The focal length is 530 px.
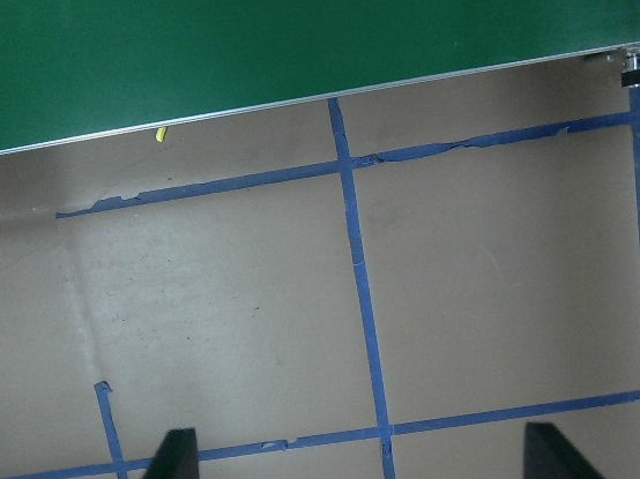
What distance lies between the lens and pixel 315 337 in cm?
47.3

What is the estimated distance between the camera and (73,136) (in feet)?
1.229

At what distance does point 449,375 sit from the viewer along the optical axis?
1.561 feet

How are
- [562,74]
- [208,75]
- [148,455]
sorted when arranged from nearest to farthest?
[208,75], [562,74], [148,455]

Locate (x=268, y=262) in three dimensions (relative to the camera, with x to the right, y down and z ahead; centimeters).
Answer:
(-4.5, 2.0, 46.3)

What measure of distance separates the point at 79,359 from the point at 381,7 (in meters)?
0.390

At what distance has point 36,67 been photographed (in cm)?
37.0

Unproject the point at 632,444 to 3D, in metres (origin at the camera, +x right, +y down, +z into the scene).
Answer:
(0.284, 0.187, 0.482)

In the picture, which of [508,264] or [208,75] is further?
[508,264]

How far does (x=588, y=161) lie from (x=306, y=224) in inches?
9.46

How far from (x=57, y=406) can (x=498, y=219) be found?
16.94 inches

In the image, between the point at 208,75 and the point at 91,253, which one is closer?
the point at 208,75

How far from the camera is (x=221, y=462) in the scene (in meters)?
0.494

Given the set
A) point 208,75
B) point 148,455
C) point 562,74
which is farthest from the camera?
point 148,455

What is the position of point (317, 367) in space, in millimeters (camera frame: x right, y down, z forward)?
(-3, 115, 478)

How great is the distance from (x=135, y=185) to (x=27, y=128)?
9.9 centimetres

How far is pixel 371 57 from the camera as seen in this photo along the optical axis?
14.30 inches

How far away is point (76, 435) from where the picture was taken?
0.493 meters

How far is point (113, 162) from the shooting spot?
1.485ft

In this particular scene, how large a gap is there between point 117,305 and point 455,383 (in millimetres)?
309

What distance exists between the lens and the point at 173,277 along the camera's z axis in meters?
0.468

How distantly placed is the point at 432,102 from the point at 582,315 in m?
0.227

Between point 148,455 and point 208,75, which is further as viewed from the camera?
point 148,455
